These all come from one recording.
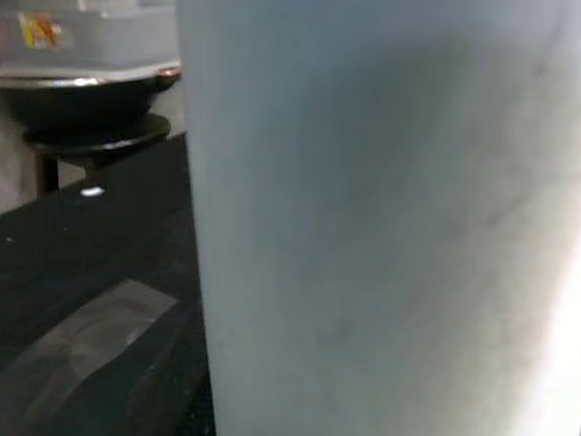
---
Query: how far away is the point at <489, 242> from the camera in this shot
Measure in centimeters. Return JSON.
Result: {"estimate_cm": 4.7}
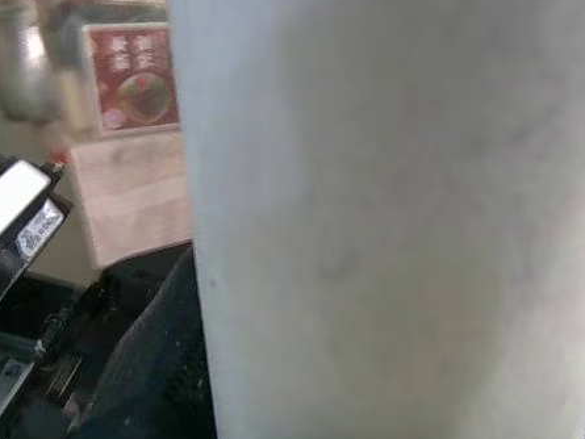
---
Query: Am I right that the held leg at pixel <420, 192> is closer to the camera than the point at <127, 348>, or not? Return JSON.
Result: {"estimate": true}
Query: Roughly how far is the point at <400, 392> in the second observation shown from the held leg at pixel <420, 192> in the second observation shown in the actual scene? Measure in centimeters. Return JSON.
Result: {"estimate_cm": 2.0}
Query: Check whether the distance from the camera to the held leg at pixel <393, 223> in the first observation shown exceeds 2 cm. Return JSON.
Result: {"estimate": true}
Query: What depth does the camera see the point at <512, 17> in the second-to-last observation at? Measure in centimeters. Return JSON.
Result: {"estimate_cm": 3.9}
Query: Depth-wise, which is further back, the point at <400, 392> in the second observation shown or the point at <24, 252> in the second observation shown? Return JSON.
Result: {"estimate": "point at <24, 252> in the second observation shown"}
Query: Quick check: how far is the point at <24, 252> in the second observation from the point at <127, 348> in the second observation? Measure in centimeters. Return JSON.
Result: {"estimate_cm": 12.3}
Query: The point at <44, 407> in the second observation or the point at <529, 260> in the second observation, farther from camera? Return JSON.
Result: {"estimate": "point at <44, 407> in the second observation"}
